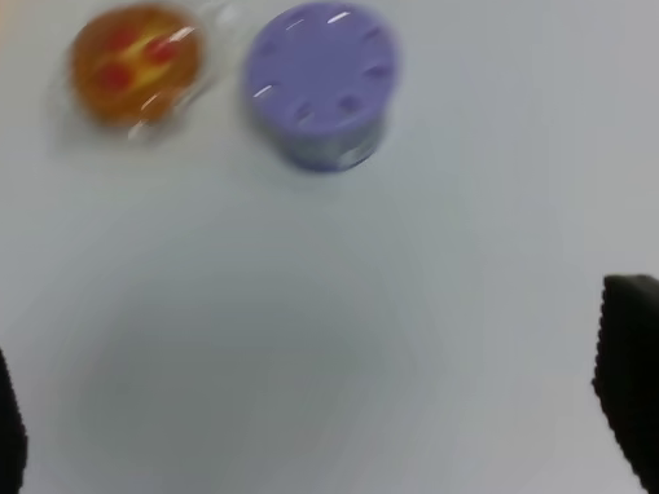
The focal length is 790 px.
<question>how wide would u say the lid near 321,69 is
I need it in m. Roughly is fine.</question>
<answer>About 0.07 m.</answer>
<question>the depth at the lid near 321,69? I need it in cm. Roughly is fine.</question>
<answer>About 38 cm from the camera.</answer>
